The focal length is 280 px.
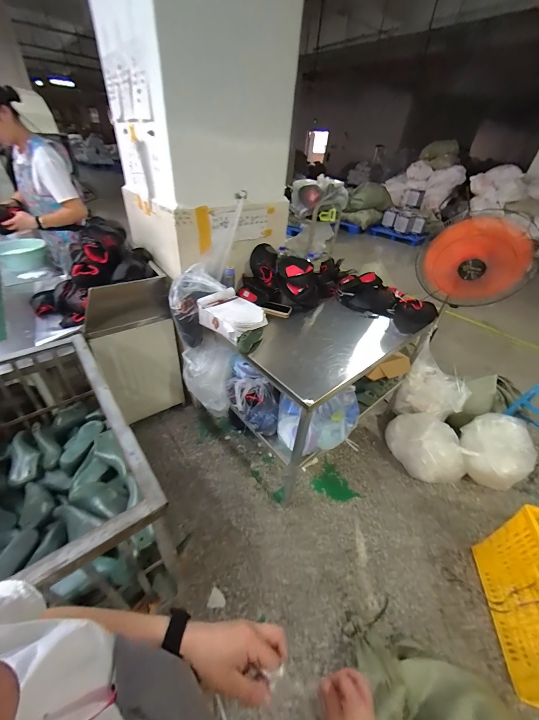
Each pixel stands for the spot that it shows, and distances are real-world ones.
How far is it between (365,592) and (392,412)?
3.488 feet

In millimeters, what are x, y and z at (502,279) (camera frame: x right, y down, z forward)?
(1197, -421, 1458)

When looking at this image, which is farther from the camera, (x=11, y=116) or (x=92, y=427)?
(x=11, y=116)

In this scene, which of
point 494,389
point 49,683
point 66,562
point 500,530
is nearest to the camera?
point 49,683

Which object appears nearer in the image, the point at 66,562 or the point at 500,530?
the point at 66,562

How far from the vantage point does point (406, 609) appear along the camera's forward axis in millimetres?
1183

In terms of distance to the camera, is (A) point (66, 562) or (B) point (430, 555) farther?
(B) point (430, 555)

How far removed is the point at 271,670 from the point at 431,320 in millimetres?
1495

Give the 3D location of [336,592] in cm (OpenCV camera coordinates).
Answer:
(27.4, 95.3, 119.4)

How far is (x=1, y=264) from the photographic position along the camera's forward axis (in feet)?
5.41

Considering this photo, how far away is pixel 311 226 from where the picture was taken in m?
1.91

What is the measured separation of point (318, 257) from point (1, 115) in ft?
6.23

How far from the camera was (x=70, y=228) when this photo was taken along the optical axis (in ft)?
5.18

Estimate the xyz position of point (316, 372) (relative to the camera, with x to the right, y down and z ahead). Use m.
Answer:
(0.181, 0.042, 1.091)

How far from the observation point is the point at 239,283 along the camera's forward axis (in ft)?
4.89

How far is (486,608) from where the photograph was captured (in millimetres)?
1214

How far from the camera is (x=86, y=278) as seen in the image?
1.16 meters

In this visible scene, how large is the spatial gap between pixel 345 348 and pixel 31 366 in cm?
123.8

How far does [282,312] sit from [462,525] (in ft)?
4.59

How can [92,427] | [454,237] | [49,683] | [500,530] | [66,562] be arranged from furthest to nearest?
[454,237] → [500,530] → [92,427] → [66,562] → [49,683]

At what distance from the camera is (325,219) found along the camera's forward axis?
6.223 ft

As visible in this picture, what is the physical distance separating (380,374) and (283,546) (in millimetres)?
954

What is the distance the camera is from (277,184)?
146.7 centimetres
